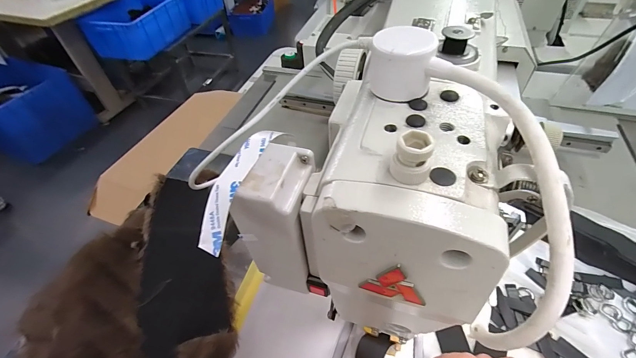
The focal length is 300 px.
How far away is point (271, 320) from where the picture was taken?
35.1 centimetres

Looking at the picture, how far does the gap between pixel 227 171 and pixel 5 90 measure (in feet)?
8.393

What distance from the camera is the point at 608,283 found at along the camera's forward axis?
35.6 cm

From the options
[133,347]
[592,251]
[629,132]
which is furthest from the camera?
[629,132]

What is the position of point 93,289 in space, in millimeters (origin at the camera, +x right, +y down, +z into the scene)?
(-249, 123, 332)

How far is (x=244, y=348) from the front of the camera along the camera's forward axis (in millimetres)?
333

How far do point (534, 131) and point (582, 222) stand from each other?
0.355 metres

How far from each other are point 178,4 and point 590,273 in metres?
2.223

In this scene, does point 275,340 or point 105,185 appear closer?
point 275,340

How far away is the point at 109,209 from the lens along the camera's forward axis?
0.617 m

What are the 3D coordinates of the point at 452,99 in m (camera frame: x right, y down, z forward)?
(0.087, -0.051, 0.193)

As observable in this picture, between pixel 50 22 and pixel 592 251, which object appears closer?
pixel 592 251

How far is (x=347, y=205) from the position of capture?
0.144 meters

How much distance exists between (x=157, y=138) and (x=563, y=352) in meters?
0.787

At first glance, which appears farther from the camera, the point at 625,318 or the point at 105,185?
the point at 105,185

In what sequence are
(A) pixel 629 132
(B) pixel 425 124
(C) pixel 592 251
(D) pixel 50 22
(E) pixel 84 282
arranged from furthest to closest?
(D) pixel 50 22 > (A) pixel 629 132 > (C) pixel 592 251 > (E) pixel 84 282 > (B) pixel 425 124

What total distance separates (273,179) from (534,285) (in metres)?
0.365

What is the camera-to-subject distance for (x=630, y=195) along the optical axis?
44.9 cm

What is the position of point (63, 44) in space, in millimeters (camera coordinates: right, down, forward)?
(-1584, -837, 1857)

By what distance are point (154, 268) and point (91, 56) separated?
2166 mm

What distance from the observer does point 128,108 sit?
2209 millimetres

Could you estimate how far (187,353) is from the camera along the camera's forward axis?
12.09 inches

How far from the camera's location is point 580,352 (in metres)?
0.315
